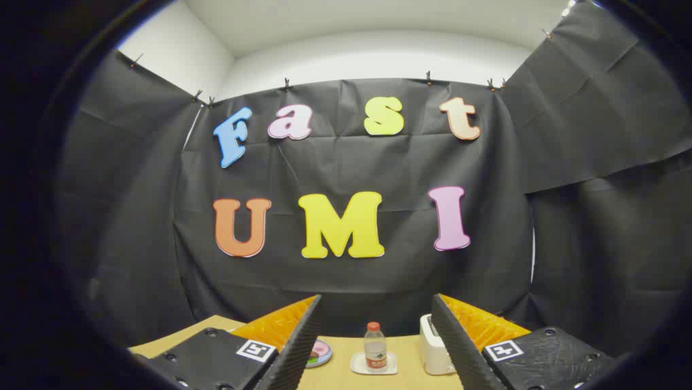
Prompt: Would you say the white toaster located at (434, 353) or the small colourful dish located at (319, 353) is farther from the camera?
Response: small colourful dish

Prompt: Would you say the spot at pixel (253, 77) or the spot at pixel (414, 351) is farther from the camera?
Response: spot at pixel (253, 77)

Prompt: Would you say the spot at pixel (206, 143) or the spot at pixel (408, 188) is farther from the camera?
Response: spot at pixel (206, 143)

